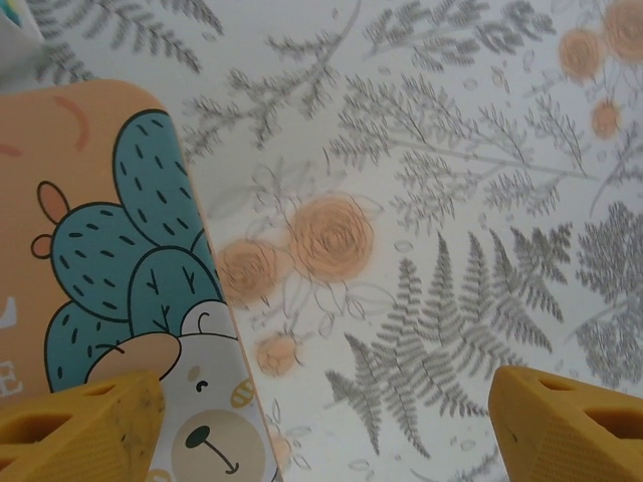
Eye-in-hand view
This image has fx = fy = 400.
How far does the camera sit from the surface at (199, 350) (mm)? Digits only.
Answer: 100
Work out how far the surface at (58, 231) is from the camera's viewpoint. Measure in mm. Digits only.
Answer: 90
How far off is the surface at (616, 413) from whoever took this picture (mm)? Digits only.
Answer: 71
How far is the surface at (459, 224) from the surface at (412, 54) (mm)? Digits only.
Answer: 86
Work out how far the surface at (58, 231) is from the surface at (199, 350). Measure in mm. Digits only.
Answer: 43
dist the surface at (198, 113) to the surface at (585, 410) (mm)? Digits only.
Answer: 161
